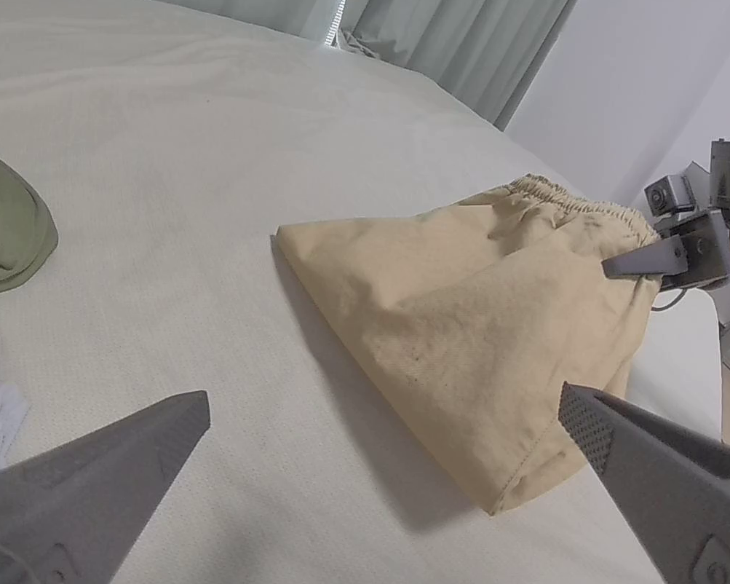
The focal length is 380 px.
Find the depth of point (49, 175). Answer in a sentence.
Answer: Its depth is about 0.239 meters.
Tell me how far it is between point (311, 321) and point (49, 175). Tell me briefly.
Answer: Approximately 0.241 meters.
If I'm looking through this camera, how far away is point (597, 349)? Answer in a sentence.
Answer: I'd estimate 0.203 meters.
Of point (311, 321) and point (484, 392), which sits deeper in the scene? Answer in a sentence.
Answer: Point (311, 321) sits farther back.
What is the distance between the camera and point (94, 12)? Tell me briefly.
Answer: Roughly 0.510 meters from the viewpoint.
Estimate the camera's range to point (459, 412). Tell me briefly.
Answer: 0.197 meters.
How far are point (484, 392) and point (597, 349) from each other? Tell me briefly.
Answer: Best guess: 0.075 meters.
